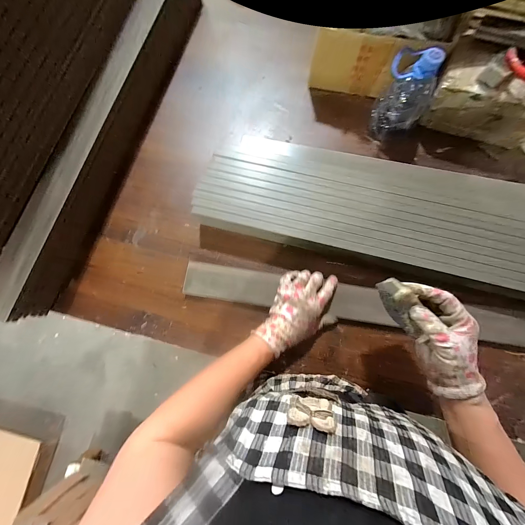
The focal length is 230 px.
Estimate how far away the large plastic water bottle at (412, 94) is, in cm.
45.4
